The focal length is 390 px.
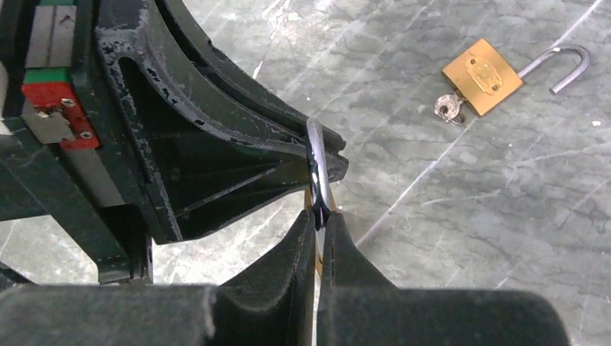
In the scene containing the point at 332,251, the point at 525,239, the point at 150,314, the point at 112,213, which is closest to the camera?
the point at 150,314

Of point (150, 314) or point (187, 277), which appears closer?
point (150, 314)

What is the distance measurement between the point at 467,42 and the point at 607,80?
0.270ft

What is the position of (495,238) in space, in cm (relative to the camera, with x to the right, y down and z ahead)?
(11.1, 3.8, 21.8)

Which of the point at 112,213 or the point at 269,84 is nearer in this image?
the point at 112,213

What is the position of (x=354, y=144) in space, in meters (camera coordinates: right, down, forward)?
(0.032, -0.019, 0.249)

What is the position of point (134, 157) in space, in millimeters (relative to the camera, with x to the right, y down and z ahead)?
(-47, -4, 111)

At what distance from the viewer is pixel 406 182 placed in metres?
0.237

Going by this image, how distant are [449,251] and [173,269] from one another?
185 millimetres

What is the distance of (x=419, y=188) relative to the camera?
23.4 cm

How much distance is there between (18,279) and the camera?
316mm

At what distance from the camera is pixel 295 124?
16.2 centimetres

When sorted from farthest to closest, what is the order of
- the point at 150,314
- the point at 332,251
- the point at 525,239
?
the point at 525,239
the point at 332,251
the point at 150,314

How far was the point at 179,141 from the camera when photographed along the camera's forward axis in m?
0.137

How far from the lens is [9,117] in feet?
0.267

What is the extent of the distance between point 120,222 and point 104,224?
0.068ft

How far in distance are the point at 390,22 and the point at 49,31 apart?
210 millimetres

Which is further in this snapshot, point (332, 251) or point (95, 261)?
point (95, 261)

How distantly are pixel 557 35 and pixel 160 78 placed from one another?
0.232m

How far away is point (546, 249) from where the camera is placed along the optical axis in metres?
0.210

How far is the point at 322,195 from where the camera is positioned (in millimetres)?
136

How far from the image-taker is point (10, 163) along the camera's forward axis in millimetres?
90

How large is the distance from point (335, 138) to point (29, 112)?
0.121 m
